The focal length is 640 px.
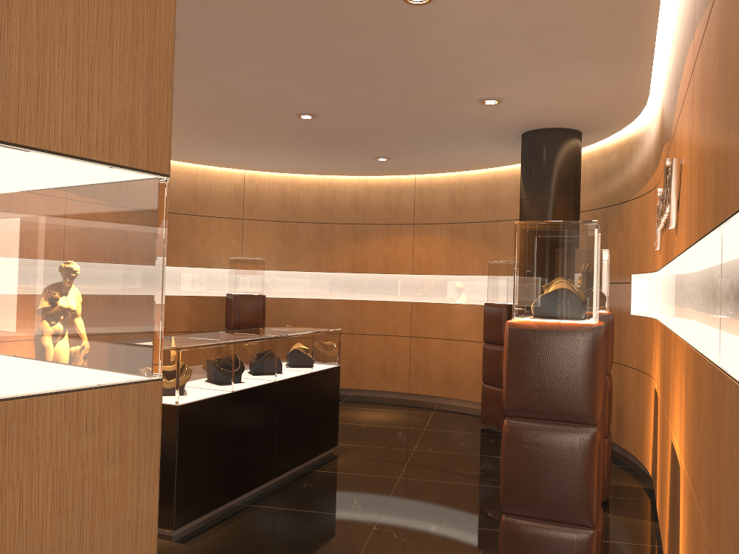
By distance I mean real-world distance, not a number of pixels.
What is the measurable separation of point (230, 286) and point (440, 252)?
3.02 metres

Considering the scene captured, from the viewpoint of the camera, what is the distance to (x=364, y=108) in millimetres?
5968

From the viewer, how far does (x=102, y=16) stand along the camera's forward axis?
1142 millimetres

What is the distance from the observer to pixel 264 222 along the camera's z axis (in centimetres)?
958

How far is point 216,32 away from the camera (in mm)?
4267

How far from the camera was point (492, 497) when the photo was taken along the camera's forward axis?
16.7 feet

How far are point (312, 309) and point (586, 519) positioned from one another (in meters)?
6.94

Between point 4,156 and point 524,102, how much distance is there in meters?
5.17

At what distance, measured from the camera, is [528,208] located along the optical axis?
658 centimetres

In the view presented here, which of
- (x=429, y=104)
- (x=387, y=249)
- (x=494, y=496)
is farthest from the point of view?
(x=387, y=249)

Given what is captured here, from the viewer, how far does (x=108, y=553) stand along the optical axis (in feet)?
3.84

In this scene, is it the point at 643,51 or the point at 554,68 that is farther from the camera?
the point at 554,68

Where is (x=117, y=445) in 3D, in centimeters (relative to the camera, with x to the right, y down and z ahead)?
(-47, 31, 118)

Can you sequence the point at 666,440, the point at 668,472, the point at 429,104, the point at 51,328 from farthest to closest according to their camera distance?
the point at 429,104 → the point at 666,440 → the point at 668,472 → the point at 51,328

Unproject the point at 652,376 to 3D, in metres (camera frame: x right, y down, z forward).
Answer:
(2.43, 0.85, 5.50)

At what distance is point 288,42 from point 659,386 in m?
3.62

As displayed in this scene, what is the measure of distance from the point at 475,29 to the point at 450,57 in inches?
20.3

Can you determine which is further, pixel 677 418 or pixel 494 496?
pixel 494 496

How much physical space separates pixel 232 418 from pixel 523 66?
3.36m

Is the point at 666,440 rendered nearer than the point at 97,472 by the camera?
No

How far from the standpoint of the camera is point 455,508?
4802 millimetres

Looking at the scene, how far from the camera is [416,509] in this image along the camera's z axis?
476 cm

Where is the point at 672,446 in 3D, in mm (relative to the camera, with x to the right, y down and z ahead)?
(1583, 885, 3347)
